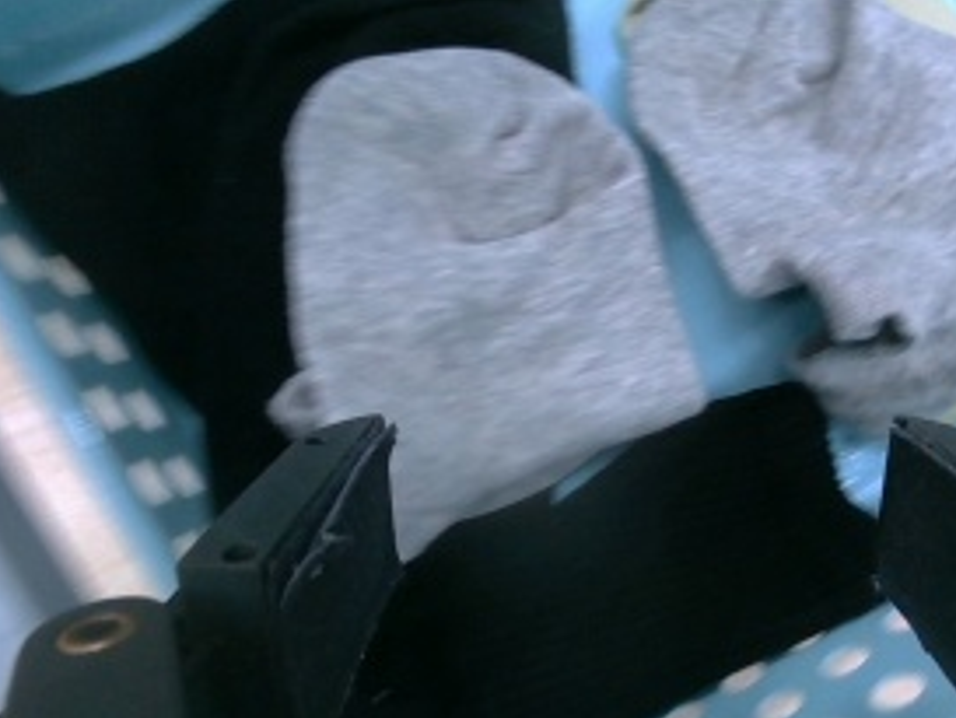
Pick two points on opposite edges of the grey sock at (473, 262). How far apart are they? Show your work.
Physical size ≈ 8.0 cm
Endpoints: (300, 352), (642, 176)
Apparent size = sqrt((642 - 300)^2 + (352 - 176)^2) = 385 px
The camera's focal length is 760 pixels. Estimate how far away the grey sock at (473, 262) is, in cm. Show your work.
Depth = focal length * physical size / apparent size = 760 * 8.0 / 385 = 15.8 cm
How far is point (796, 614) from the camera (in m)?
0.15
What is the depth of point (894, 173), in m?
0.19
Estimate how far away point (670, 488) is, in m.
0.18
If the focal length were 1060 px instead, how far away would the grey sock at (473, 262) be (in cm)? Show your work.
Depth = focal length * physical size / apparent size = 1060 * 8.0 / 385 = 22.0 cm
